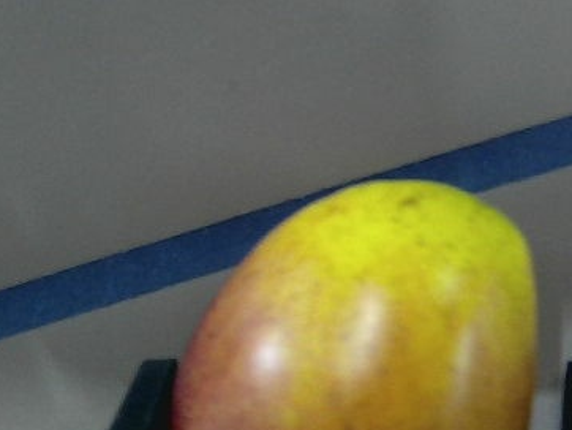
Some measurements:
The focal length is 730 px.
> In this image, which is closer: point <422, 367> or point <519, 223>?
Point <422, 367>.
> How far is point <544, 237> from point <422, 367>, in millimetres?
approx 47 mm
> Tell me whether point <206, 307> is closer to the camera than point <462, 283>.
no
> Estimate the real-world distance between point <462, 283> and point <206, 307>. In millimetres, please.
Best guess: 52 mm.
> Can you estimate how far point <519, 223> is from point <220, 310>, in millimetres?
About 62 mm.
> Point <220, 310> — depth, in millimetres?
Depth: 132 mm.
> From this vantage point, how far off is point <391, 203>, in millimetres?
Point <391, 203> sits about 130 mm away.
